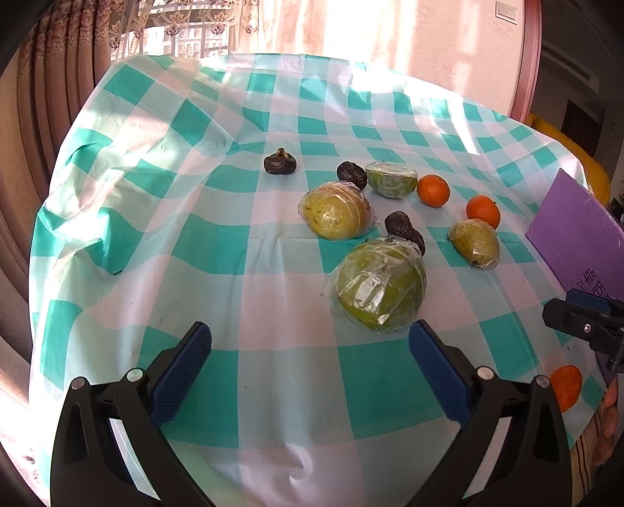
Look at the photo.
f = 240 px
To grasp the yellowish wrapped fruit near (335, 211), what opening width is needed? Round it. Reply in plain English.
Around 6 cm across.
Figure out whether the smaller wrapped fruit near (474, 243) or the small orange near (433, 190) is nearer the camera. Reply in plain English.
Going with the smaller wrapped fruit.
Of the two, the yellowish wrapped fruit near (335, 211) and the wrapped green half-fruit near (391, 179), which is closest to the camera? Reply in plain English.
The yellowish wrapped fruit is the nearer one.
